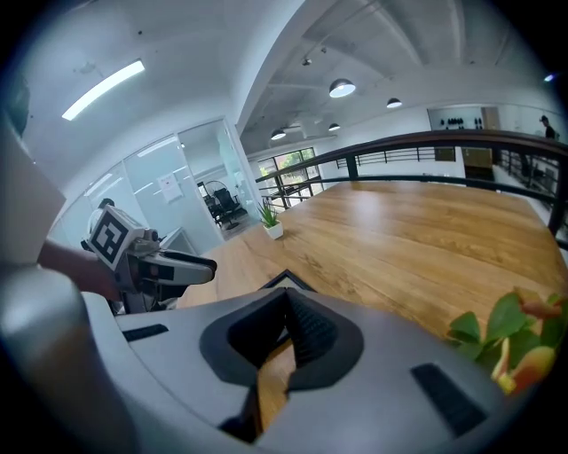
Which one is closer to the lens, the point at (224, 135) or the point at (270, 145), in this image?

The point at (224, 135).

Which is further off, the point at (269, 266) or the point at (251, 187)?

The point at (251, 187).

Estimate the distance from the camera to the point at (375, 227).

About 0.31 m.

What's the depth of the point at (238, 151) in this frame?

About 2.27 m.

How far off is the point at (212, 107) from whoever took this picture?

About 1.80 m.

If I drew a straight line from the point at (251, 187) to the point at (224, 135), how long would it be?

About 1.23 m.

Please compute the straight-line distance between the point at (270, 145) and the point at (238, 151).

About 2.92 m.

